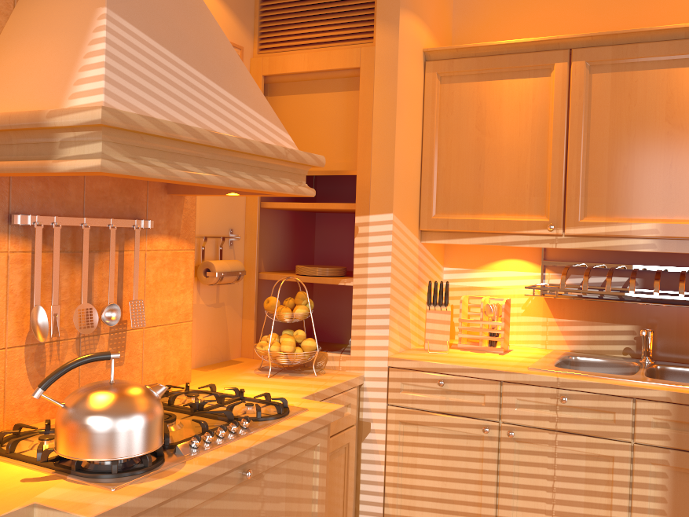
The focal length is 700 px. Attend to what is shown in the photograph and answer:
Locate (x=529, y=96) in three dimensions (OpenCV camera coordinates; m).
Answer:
(0.73, -0.64, 2.72)

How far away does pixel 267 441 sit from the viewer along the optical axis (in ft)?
6.16

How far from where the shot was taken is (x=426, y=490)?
2.67 metres

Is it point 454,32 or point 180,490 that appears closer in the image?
point 180,490

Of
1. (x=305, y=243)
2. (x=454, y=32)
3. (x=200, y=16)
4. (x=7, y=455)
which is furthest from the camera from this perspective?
(x=305, y=243)

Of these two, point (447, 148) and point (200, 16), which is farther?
point (447, 148)

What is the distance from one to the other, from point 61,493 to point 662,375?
2167 millimetres

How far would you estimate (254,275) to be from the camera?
301 centimetres

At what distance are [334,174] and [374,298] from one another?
1.82ft

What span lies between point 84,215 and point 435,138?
1.46 metres

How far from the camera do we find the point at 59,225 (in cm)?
196

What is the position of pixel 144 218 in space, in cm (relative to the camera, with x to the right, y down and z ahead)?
(-65, -13, 230)

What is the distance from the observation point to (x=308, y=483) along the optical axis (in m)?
2.14

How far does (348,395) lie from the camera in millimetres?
2657

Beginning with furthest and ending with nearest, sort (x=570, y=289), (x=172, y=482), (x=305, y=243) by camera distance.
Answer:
(x=305, y=243) > (x=570, y=289) > (x=172, y=482)

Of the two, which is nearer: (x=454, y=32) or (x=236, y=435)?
(x=236, y=435)

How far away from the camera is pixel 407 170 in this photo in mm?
2804

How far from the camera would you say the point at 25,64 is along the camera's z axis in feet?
5.56

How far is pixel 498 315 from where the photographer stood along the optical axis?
9.57ft

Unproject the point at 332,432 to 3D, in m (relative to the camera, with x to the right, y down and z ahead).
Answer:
(-0.04, 0.63, 2.56)

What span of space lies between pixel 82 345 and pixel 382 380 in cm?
115

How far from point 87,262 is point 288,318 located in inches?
34.4

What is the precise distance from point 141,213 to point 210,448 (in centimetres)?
87
